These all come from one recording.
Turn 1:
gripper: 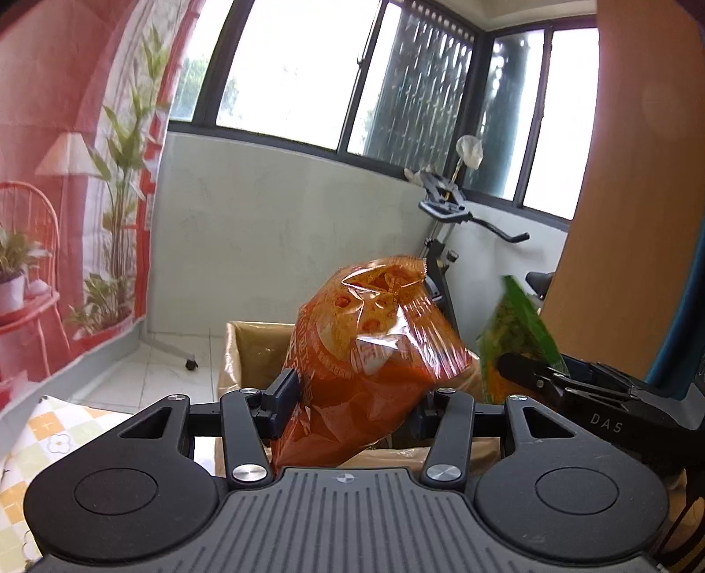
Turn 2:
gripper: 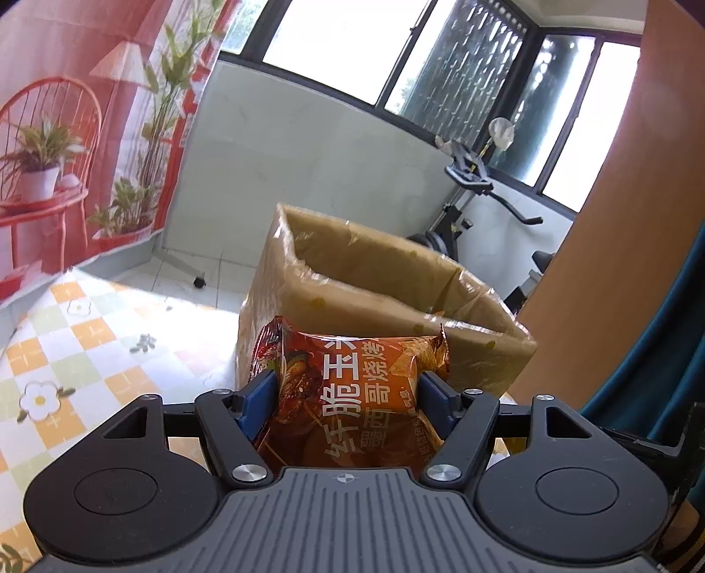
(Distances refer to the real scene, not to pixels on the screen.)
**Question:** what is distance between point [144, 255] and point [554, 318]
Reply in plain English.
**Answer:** The real-world distance between point [144, 255] and point [554, 318] is approximately 144 centimeters.

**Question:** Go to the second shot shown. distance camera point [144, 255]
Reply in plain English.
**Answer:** The image puts point [144, 255] at a depth of 119 centimeters.

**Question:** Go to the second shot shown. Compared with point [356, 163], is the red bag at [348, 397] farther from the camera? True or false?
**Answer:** false

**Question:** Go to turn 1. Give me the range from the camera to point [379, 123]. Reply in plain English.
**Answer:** The depth of point [379, 123] is 161 centimeters.

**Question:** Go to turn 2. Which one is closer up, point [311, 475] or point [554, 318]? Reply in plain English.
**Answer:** Comparing how far point [311, 475] and point [554, 318] are from the camera, the nearer is point [311, 475].

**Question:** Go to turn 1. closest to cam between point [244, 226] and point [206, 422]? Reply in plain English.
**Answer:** Measured from the camera, the closer of point [244, 226] and point [206, 422] is point [206, 422].

